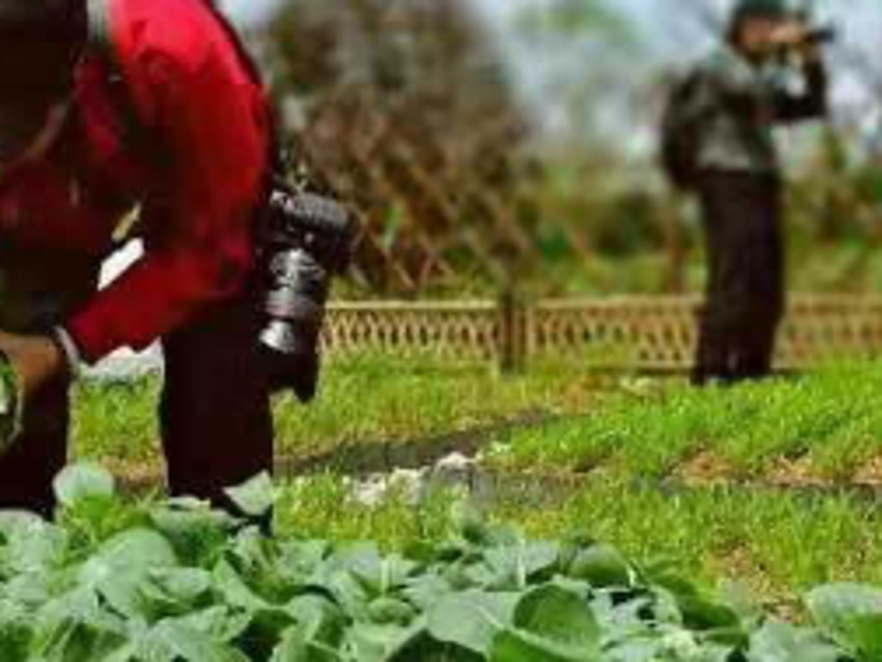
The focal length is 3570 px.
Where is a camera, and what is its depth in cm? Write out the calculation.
Pixel: (299, 281)
Edge pixels: (281, 390), (313, 194)
Span in pixels = √((313 − 281)² + (390 − 194)²) = 199 px
Real span ≈ 23.6 cm
Distance from the camera = focal length × real span / span in pixels = 3570 × 23.6 / 199 = 423.4 cm
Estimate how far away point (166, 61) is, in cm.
404.7
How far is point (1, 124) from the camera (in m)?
3.857
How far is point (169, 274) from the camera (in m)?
4.228
